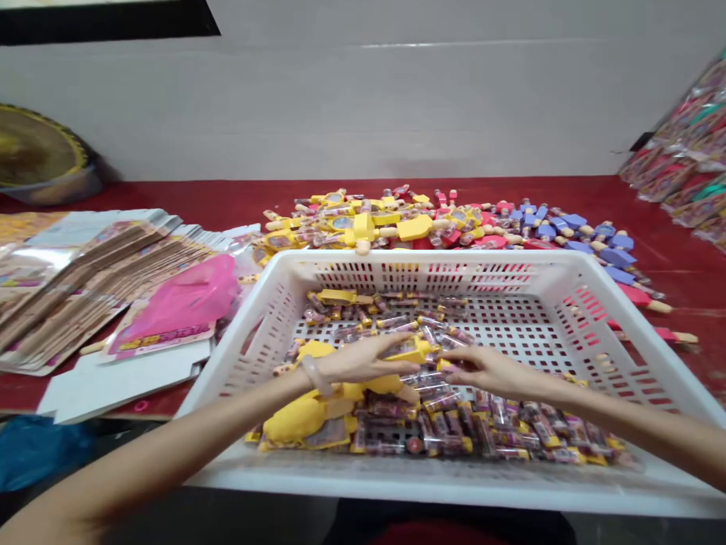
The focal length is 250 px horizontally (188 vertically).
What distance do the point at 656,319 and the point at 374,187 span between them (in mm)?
1019

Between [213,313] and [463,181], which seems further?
[463,181]

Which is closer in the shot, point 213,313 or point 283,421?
point 283,421

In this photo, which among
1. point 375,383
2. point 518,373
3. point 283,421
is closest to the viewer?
point 518,373

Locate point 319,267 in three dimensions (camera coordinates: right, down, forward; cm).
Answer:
(-9.1, -1.5, 54.4)

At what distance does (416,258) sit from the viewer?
476 millimetres

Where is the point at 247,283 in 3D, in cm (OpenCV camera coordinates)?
(-23.9, 2.8, 54.8)

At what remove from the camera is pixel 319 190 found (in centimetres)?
110.4

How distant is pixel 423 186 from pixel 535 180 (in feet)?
1.543

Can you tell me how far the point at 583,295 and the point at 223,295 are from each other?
76.0 centimetres

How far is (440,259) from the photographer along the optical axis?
47.7 centimetres

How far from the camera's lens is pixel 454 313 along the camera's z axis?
54.8 cm

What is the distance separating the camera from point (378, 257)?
1.556ft

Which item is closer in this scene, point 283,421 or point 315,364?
point 315,364

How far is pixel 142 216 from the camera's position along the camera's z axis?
76.4 centimetres

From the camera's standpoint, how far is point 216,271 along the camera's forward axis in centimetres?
61.0

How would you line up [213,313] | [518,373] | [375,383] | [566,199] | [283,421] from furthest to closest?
[566,199] > [213,313] > [375,383] > [283,421] > [518,373]

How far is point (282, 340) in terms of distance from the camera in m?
0.521

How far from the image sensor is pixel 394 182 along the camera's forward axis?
1050 mm

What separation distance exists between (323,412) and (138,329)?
1.693ft

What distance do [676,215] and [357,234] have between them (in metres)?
1.068

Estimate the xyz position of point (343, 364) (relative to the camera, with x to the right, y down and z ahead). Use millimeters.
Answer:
(-21, 145, 303)

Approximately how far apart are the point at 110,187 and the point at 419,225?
163.4 cm
